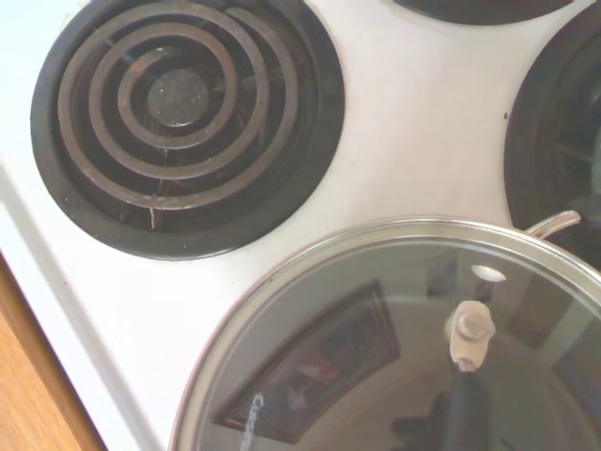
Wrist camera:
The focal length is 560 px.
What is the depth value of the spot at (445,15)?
34.6cm.
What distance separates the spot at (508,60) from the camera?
34.0cm.
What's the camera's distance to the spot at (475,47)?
34.3cm.
